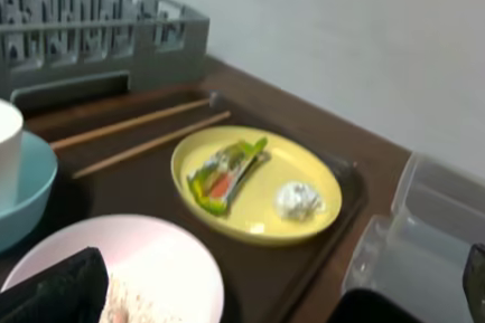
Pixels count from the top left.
lateral delta fingertips to the thin wooden chopstick at (220, 117)
Measure in meters. Answer in a sentence. I'd say 0.083 metres left.
Forward gap along the approach axis between gripper tips and the thin wooden chopstick at (220, 117) (meters)? Tell me briefly. Something like 0.404 metres.
How far do the fingertips need to slide left or right to match up with the white bowl at (155, 255) (meters)? Answer in a sentence. I'd say 0.088 metres left.
Please estimate the fingertips' distance from the plate at (252, 221). Measure in meters. Tell me briefly. About 0.259 metres straight-line.
